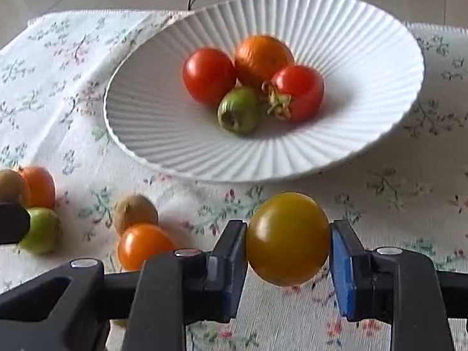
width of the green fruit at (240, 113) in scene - 28 millimeters
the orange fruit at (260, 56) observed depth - 317 millimeters
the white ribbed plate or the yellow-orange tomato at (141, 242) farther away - the white ribbed plate
